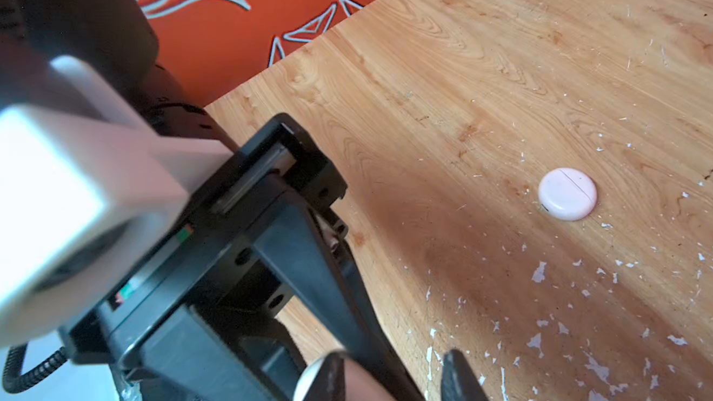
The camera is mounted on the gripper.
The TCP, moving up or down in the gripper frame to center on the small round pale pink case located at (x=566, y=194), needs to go 8.6 cm down.
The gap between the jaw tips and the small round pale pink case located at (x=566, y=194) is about 29.1 cm.
